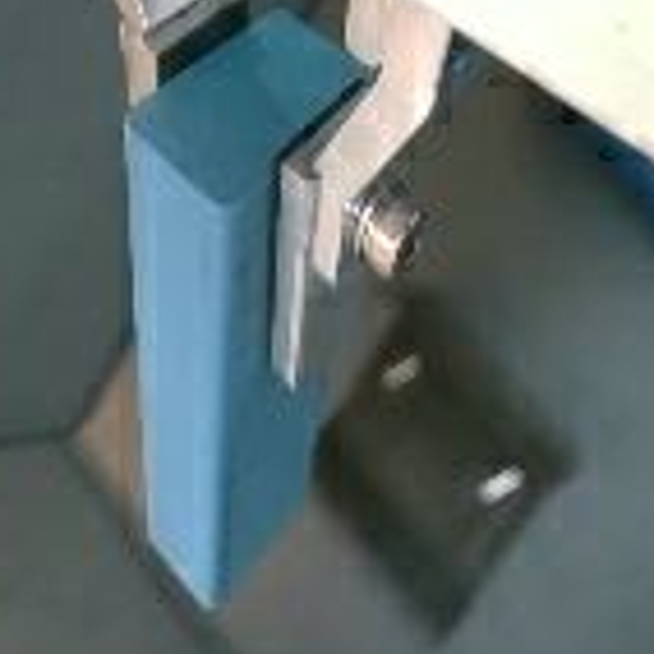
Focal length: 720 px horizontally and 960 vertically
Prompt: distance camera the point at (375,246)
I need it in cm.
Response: About 11.7 cm

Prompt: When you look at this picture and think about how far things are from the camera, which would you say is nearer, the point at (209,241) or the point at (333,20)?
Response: The point at (209,241)

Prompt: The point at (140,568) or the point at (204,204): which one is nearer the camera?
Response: The point at (204,204)

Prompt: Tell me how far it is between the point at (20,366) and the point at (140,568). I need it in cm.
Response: About 14.0 cm

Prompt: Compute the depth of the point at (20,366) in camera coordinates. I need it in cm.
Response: About 49.1 cm

